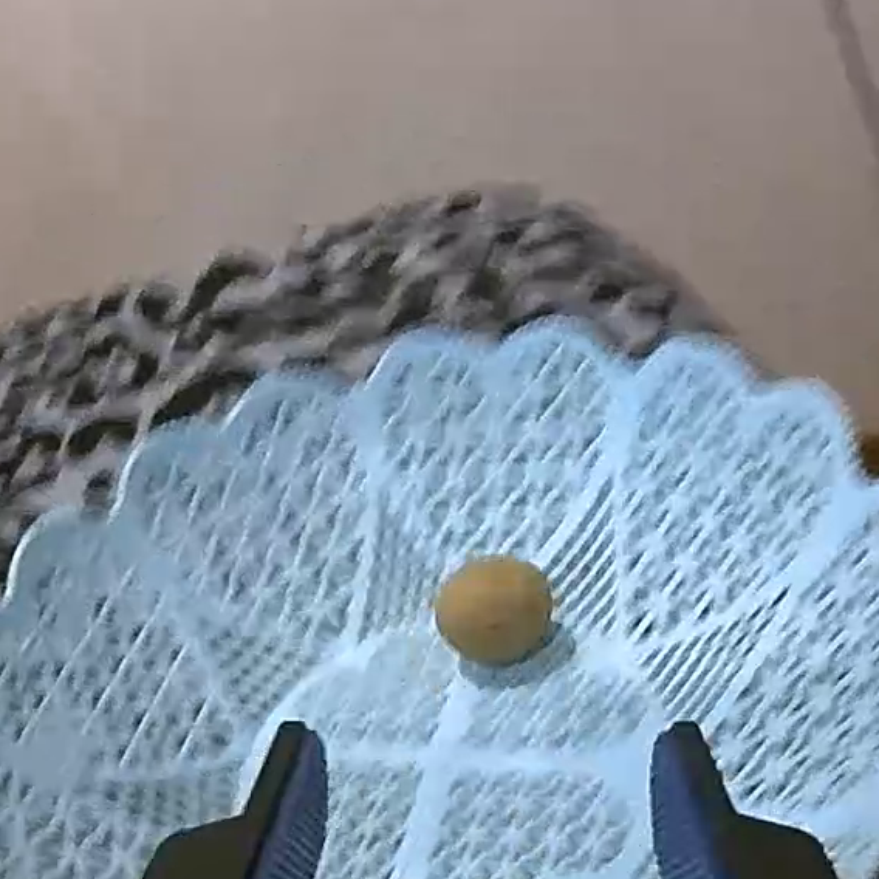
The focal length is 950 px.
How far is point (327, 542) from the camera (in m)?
0.268
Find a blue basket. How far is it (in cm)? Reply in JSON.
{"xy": [121, 613], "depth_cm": 23.8}
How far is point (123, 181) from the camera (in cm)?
113.4
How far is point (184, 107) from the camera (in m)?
1.093
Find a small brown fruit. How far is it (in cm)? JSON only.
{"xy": [492, 608], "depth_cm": 22.7}
